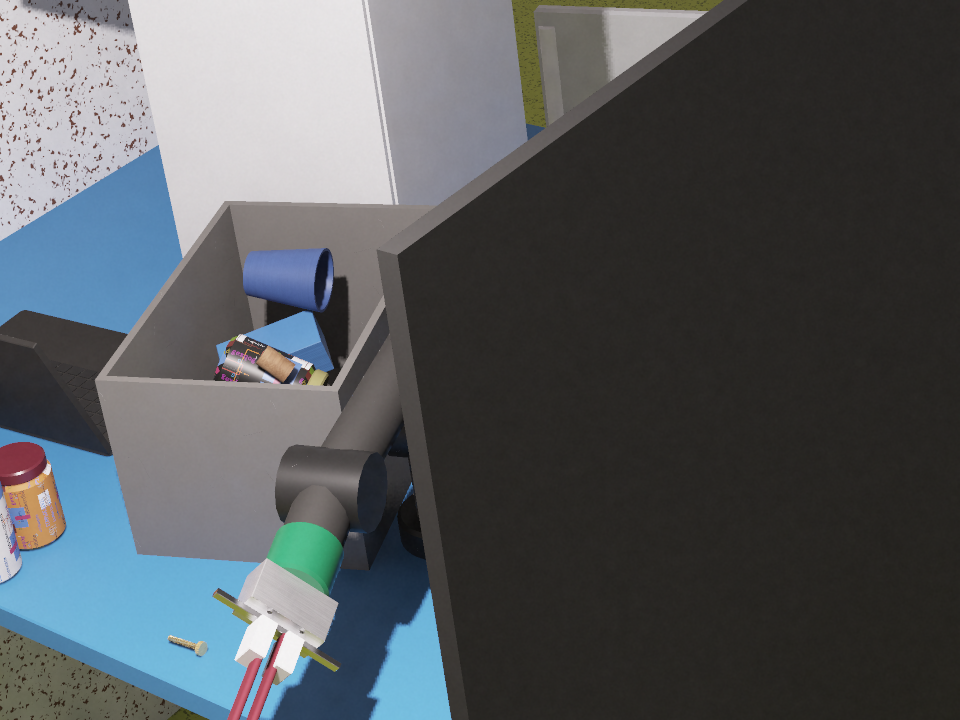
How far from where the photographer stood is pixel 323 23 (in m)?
2.41

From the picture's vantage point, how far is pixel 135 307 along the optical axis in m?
2.81

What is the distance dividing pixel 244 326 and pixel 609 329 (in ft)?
2.60

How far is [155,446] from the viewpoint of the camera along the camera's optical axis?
227.1cm

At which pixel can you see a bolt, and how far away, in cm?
(197, 647), 219.2 cm

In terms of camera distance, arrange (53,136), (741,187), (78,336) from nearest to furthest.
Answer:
(741,187)
(78,336)
(53,136)

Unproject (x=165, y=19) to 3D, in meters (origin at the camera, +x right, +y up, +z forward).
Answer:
(-0.351, 0.380, 2.482)

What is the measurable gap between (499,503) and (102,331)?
1045mm

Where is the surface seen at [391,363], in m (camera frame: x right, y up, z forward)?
(-0.085, -0.003, 2.144)

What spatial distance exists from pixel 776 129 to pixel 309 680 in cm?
68.9

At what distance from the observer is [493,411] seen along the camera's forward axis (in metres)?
1.79

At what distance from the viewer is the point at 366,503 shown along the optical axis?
203.2 centimetres

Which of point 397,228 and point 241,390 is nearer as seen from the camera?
point 241,390

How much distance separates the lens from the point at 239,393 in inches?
86.81

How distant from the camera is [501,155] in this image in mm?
2810

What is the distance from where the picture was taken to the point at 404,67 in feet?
8.19

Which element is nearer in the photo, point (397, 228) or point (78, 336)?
point (397, 228)

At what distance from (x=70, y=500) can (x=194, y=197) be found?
39.3 cm

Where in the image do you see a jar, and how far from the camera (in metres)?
(31,495), 2.349 metres
